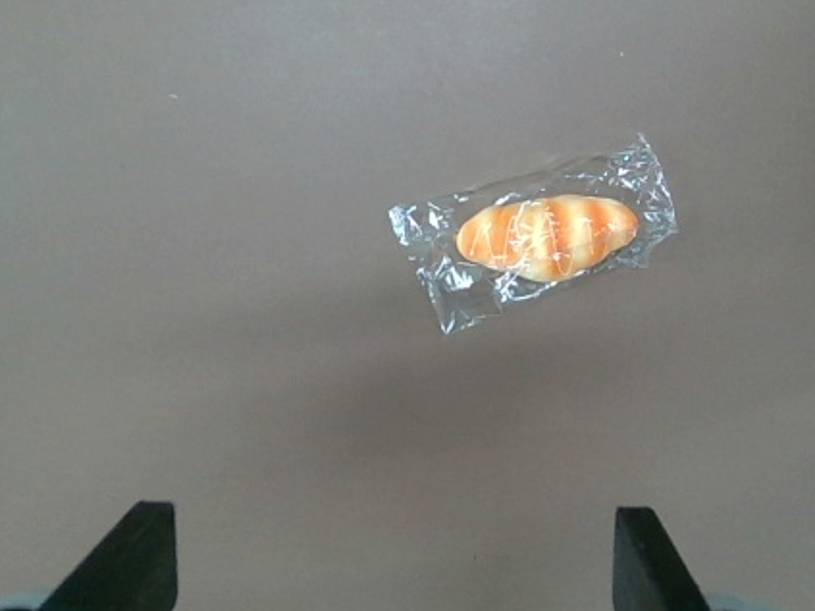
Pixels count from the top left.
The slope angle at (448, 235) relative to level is 12 deg.
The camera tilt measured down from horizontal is 78 deg.
